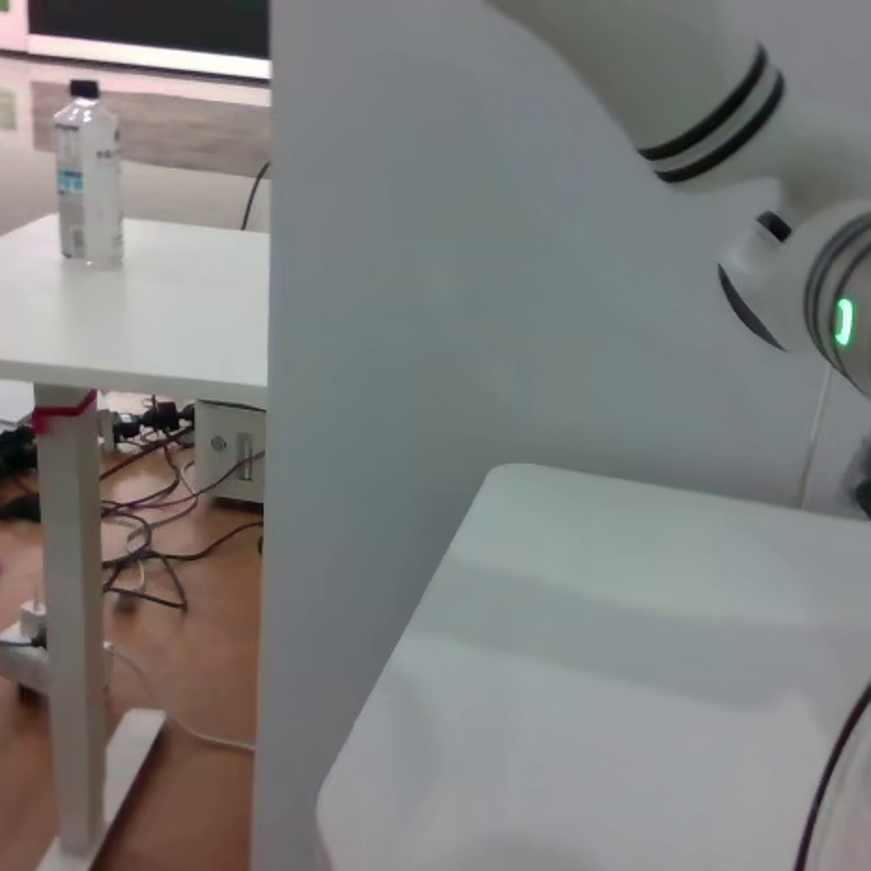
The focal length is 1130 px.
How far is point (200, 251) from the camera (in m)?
1.10
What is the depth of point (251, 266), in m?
1.08
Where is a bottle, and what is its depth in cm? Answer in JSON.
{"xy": [86, 178], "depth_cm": 99.6}
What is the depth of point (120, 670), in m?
1.25
